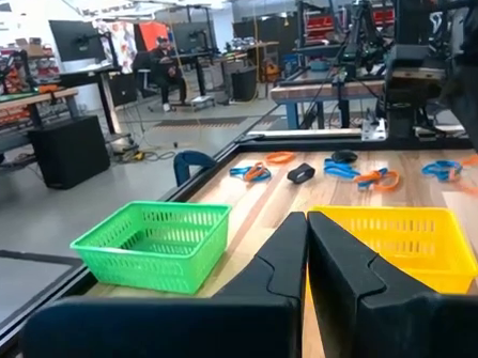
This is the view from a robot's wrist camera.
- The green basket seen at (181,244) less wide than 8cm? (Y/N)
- N
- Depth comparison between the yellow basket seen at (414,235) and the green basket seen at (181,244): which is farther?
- The green basket, by depth.
